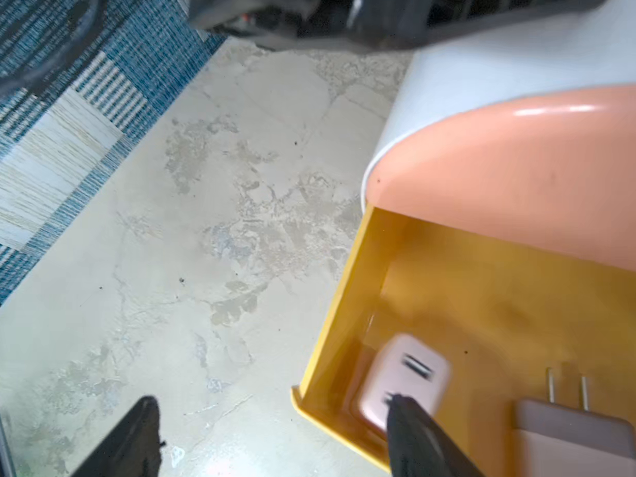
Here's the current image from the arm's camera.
1. Depth check: is pixel <181, 198> in front of pixel <560, 449> from the camera's point of view?
no
2. pixel <159, 49> vs pixel <35, 123>, which is further away
pixel <159, 49>
3. is pixel <120, 11> closer than 900 mm to the camera
yes
4. Would pixel <450, 415> be farther from the viewpoint than pixel <41, 318>?
no
